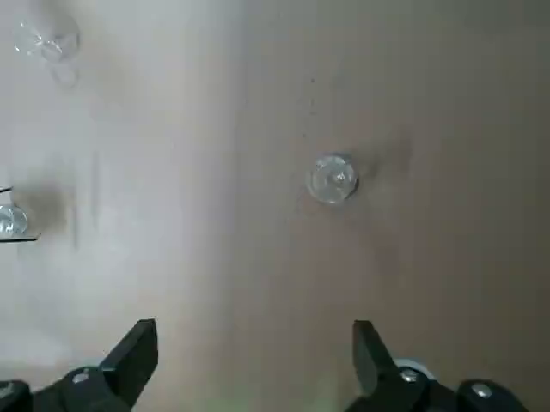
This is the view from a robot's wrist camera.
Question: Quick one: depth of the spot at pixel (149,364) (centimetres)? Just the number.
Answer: 13.7

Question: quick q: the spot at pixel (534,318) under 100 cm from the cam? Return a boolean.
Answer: true

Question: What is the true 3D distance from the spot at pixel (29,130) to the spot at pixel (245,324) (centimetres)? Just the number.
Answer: 56.3

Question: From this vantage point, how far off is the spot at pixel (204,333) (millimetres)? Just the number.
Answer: 651

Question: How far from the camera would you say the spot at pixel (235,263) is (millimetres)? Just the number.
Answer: 634

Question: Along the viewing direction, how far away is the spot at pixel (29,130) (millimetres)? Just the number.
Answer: 641

